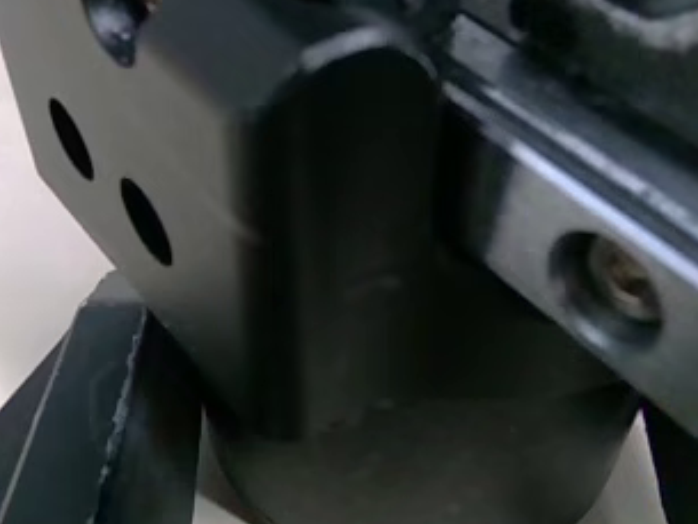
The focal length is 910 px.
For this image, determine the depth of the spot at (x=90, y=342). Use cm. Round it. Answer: 7
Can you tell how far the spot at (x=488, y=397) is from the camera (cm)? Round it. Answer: 7
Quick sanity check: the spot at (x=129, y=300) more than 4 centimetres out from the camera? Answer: yes
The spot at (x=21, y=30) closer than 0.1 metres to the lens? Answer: yes
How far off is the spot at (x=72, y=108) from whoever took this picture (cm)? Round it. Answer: 6
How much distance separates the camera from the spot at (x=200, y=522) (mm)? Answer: 95
